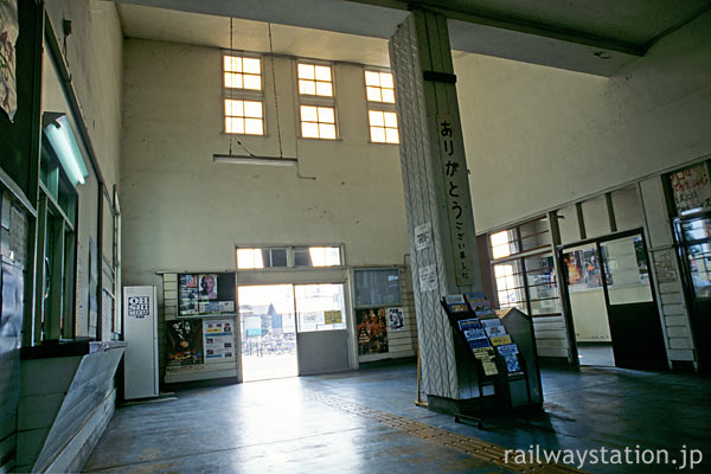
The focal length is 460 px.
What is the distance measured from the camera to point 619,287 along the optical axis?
7.00 meters

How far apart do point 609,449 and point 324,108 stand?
1011 centimetres

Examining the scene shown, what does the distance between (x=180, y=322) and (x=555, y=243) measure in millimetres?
7408

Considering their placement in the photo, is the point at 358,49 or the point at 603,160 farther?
the point at 358,49

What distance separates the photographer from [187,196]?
1016cm

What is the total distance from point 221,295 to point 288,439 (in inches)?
245

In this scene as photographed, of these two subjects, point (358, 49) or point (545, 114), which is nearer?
point (545, 114)

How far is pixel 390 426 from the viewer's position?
438cm

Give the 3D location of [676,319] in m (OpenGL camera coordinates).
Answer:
(4.28, -1.10, -6.16)

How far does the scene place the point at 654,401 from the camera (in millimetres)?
4531

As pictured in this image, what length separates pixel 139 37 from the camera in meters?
10.4

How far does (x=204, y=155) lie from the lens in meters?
10.5

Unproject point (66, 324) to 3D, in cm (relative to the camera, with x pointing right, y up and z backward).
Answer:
(-245, -74, -392)

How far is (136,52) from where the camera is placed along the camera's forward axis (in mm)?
10375

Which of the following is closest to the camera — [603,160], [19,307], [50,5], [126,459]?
[19,307]

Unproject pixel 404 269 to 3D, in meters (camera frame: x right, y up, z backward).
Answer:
(1.25, -0.83, -11.72)

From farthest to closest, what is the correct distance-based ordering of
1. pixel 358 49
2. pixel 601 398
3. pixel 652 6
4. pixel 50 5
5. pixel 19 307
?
1. pixel 358 49
2. pixel 652 6
3. pixel 601 398
4. pixel 50 5
5. pixel 19 307

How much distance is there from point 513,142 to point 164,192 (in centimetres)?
731

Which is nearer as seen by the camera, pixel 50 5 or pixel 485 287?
pixel 50 5

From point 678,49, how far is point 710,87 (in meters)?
0.78

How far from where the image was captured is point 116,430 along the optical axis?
534cm

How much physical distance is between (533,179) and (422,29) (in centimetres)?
419

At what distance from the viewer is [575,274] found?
36.7ft
